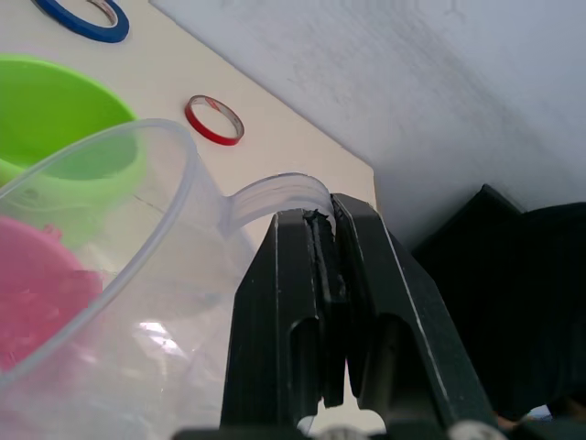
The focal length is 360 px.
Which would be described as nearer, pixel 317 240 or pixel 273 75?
pixel 317 240

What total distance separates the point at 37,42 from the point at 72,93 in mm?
186

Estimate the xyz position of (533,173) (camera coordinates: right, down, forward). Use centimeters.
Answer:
(54.8, -10.0, 80.3)

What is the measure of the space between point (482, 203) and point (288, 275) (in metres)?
0.88

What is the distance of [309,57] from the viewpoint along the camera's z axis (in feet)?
2.15

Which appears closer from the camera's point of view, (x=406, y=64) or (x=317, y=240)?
(x=317, y=240)

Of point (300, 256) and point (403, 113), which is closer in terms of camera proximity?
point (300, 256)

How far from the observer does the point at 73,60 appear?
1.268 feet

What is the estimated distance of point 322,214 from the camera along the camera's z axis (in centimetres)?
8.5

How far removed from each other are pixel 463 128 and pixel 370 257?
0.79 meters

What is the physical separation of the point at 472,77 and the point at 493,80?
0.04m

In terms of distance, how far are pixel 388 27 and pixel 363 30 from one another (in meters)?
0.04

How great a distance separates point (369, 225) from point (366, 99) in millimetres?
691

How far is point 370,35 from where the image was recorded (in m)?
0.63

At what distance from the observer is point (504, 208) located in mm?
816

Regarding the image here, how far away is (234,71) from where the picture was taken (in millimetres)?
656

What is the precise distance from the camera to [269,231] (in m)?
0.07

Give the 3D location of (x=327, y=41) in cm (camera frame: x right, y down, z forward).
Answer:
(6.3, -31.5, 63.7)

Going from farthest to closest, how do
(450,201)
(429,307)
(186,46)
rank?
(450,201) > (186,46) > (429,307)

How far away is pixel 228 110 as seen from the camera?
541mm

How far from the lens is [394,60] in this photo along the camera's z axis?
25.94 inches

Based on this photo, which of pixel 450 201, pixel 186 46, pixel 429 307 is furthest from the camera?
pixel 450 201

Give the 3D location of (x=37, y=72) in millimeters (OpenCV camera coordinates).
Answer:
(-172, -97, 238)
